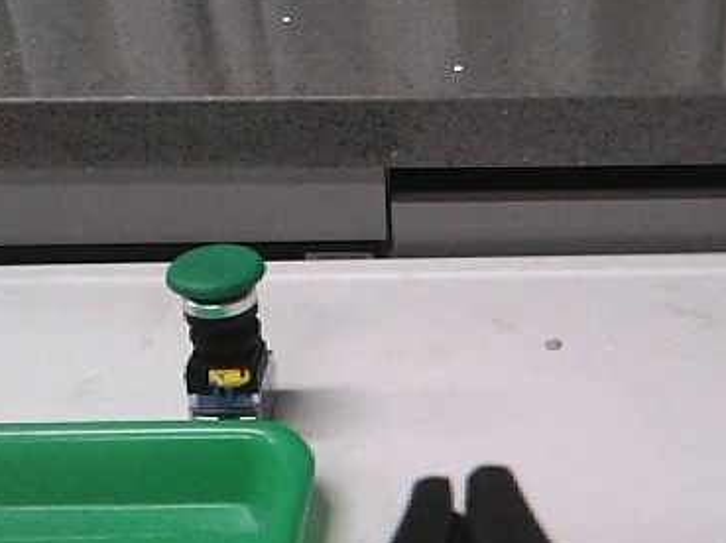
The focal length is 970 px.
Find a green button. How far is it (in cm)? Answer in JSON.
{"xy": [217, 272], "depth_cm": 38.5}
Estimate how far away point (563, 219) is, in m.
0.555
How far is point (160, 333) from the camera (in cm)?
49.0
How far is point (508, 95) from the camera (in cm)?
50.6
